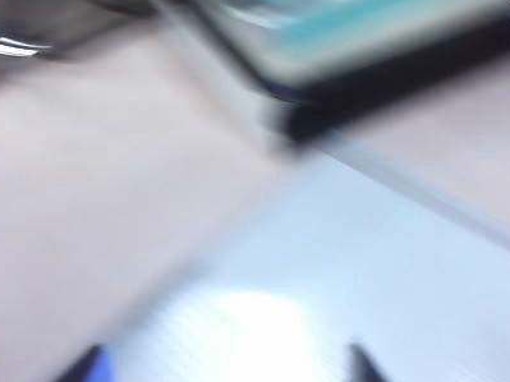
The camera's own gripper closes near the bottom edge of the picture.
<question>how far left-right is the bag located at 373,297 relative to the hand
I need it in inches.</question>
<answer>2.6 inches right, roughly.</answer>
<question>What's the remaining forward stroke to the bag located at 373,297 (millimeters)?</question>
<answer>Something like 212 millimeters.</answer>
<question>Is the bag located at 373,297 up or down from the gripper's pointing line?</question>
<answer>It's down.</answer>
